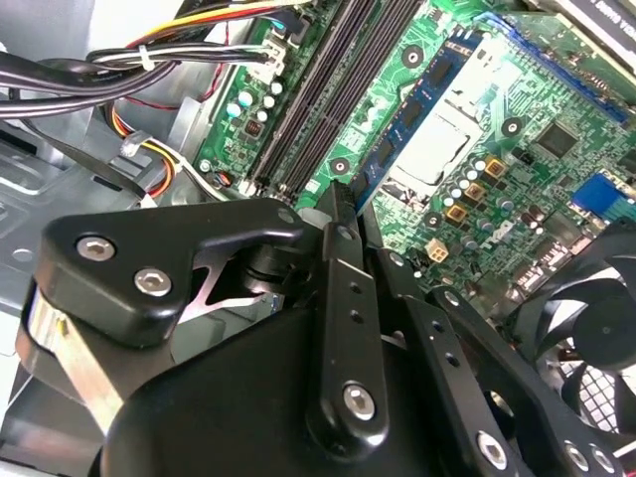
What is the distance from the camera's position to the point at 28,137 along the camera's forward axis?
0.805ft

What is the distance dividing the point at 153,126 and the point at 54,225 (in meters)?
0.197

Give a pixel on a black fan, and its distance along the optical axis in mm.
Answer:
(596, 329), 195 mm

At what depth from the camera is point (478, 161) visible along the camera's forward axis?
244 mm

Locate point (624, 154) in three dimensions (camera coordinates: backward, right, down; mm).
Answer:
(-242, 191, -50)

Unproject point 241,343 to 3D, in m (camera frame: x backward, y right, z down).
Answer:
(-0.075, -0.014, 0.021)

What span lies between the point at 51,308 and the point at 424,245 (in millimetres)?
242

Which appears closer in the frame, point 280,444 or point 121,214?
point 280,444

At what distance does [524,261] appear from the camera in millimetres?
284

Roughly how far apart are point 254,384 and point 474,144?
0.700 feet

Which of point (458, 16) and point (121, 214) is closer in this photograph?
point (121, 214)

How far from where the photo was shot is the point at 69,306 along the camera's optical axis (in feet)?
0.231

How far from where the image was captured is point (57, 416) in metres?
0.188

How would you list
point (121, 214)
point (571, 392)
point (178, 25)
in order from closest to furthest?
point (121, 214)
point (178, 25)
point (571, 392)

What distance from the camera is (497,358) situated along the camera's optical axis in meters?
0.104

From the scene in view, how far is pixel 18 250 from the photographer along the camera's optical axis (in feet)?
0.460

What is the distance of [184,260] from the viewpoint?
0.082m

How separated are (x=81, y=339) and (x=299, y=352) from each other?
0.040 metres
